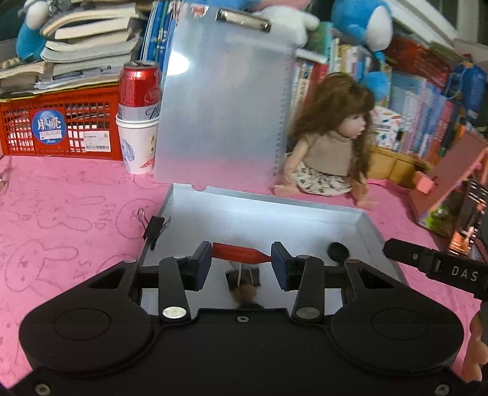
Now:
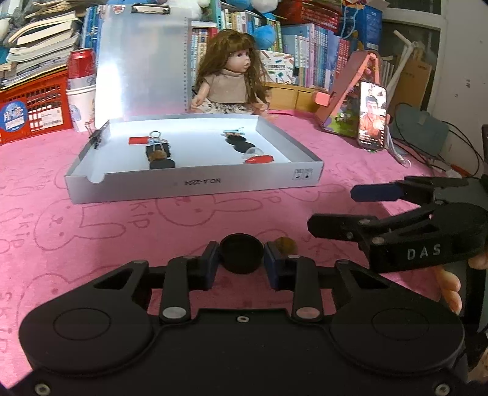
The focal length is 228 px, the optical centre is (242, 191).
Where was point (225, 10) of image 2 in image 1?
[335, 39]
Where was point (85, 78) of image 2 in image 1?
[144, 109]
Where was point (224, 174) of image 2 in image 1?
hidden
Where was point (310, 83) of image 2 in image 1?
[407, 148]
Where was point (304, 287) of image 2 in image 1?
on the gripper
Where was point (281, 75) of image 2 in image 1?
[384, 137]
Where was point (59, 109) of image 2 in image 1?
[106, 133]
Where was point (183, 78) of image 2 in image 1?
[278, 126]
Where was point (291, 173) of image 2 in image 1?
hidden
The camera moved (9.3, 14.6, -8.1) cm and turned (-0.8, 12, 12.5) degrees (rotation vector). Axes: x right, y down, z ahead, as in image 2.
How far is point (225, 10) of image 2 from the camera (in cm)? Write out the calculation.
Same point in image 1: (335, 39)
Lens distortion: too large to triangulate
Estimated depth: about 49.6 cm
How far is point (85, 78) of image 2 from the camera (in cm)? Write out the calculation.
Same point in image 1: (144, 109)
Lens distortion: too large to triangulate
Estimated depth: about 34.0 cm
